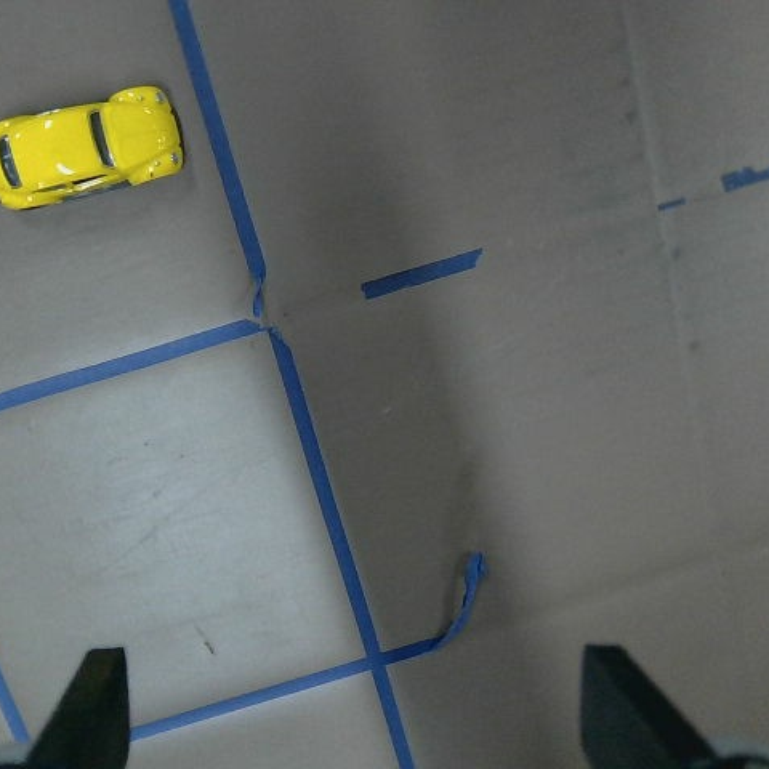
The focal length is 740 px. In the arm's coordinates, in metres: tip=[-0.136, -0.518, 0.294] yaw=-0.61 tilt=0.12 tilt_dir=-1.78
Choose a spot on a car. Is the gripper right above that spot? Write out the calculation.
Car: at (45, 159)
Where the gripper would land: (296, 375)
Offset right in the image ≈ -0.131 m
Offset up in the image ≈ 0.125 m
Image right, in the arm's axes = (cos(yaw), sin(yaw)) = (cos(-0.61), sin(-0.61)) = (0.820, -0.573)
Image up, in the arm's axes = (-sin(yaw), cos(yaw)) = (0.573, 0.820)
Move = offset right × image right + offset up × image up = -0.131 × (0.820, -0.573) + 0.125 × (0.573, 0.820) = (-0.036, 0.178) m
New position = tip + move = (-0.136, -0.518) + (-0.036, 0.178) = (-0.172, -0.340) m
Length of the move = √((-0.036)² + 0.178²) = 0.182 m
Lined up (within 0.02 m)? 0.182 ≥ 0.02, so no
